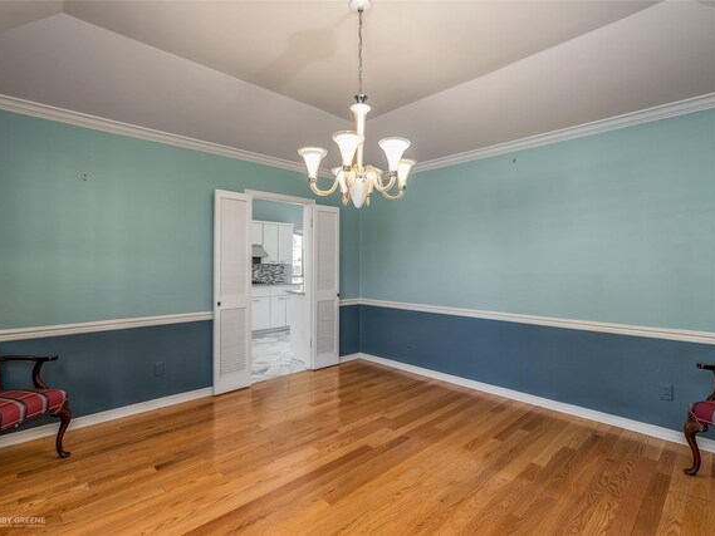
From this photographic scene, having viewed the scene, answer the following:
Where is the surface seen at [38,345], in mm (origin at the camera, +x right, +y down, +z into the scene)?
(-2545, 621, 2922)

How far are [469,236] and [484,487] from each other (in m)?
2.58

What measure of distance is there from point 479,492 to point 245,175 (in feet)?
12.0

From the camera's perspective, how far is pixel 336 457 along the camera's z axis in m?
2.64

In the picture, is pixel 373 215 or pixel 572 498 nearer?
pixel 572 498

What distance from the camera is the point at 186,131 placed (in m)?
3.46

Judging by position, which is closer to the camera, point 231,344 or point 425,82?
point 425,82

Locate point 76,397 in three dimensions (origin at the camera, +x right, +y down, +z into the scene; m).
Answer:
(-2.36, 1.08, 3.07)

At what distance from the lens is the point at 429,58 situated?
2.36m

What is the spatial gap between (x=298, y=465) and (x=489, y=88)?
10.0ft

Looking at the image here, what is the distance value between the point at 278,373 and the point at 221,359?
3.06 ft

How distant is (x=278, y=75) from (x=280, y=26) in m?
0.53

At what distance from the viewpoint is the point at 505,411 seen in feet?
11.4

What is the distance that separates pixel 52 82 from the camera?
101 inches

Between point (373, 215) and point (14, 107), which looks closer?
point (14, 107)

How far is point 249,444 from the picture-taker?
282cm

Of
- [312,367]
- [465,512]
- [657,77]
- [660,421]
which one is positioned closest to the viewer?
[465,512]

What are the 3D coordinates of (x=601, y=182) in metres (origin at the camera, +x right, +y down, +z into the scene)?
(2.16, -0.76, 3.26)

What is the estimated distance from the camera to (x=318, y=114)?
3.21 m

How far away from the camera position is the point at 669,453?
2.70m

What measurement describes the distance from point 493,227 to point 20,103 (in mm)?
4285

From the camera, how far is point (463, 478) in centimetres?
241

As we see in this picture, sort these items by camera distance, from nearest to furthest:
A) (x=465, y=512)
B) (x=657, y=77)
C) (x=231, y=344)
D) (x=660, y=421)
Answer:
(x=465, y=512) < (x=657, y=77) < (x=660, y=421) < (x=231, y=344)
